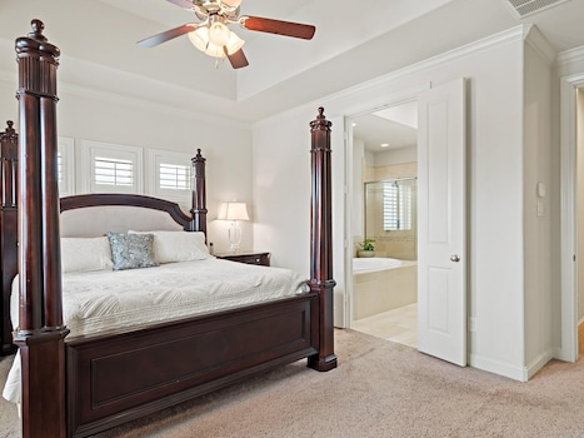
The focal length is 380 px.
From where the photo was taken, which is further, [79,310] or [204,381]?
[204,381]

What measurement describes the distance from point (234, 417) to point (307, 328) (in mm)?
955

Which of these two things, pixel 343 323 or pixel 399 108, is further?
pixel 399 108

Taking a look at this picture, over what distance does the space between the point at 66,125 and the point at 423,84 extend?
12.2 ft

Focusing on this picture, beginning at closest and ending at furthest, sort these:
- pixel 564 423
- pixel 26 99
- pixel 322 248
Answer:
pixel 26 99, pixel 564 423, pixel 322 248

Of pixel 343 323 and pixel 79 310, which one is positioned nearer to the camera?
pixel 79 310

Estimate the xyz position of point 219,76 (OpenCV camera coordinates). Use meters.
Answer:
(-0.86, -1.69, 4.53)

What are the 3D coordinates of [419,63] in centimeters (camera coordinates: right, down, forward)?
(120, -146, 358)

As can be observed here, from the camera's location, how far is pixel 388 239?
7388 mm

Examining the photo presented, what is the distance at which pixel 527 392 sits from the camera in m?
2.69

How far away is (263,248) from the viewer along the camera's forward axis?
5.48m

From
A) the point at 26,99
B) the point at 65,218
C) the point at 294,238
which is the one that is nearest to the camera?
the point at 26,99

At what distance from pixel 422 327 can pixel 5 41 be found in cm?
441

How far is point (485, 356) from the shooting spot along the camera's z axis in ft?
10.2

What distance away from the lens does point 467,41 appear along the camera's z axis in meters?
3.14

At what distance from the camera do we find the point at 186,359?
2.35 metres

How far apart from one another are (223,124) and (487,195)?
3.64m

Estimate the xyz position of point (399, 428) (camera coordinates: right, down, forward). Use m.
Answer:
(0.64, 1.25, 2.23)

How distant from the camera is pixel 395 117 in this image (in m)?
5.67

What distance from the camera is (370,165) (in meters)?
7.90

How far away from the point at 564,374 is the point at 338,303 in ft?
7.12

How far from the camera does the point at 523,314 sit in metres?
2.91

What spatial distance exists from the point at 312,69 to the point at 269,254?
2.56 m
